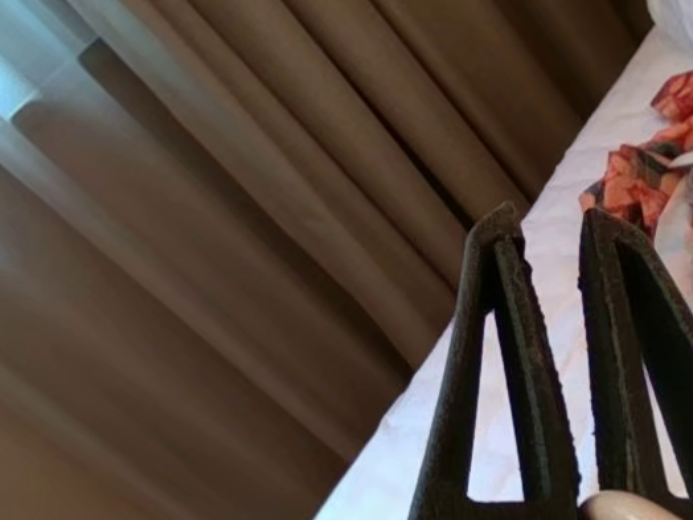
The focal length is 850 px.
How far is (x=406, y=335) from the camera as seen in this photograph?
1.709m

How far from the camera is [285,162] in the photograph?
1578mm

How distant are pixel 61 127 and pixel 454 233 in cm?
74.3

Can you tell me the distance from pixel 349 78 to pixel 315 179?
221mm

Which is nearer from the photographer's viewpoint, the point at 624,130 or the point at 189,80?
the point at 624,130

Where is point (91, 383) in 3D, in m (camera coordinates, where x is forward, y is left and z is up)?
(1.547, 0.427, -0.212)

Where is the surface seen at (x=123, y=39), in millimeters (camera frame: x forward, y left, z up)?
(1477, 357, 362)

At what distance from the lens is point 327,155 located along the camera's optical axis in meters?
1.675

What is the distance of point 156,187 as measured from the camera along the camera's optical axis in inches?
63.30

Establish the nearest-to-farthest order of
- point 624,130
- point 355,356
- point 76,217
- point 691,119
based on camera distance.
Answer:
point 691,119 < point 624,130 < point 76,217 < point 355,356

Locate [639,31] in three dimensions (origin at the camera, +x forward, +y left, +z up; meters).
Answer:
(1.937, -0.694, 0.546)

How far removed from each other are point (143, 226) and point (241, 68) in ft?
1.102

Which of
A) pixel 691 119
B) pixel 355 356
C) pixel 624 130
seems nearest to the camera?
pixel 691 119

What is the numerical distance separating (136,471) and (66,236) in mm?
426

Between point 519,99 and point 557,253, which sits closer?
point 557,253

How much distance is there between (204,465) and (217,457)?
2.7cm

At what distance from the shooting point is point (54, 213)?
1522 mm

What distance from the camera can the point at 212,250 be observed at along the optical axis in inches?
65.43

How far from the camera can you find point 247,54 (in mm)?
1600

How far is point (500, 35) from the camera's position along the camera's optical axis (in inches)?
71.63

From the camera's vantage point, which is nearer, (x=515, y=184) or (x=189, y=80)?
(x=189, y=80)

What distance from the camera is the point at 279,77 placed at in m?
1.611

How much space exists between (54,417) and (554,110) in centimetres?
117.6
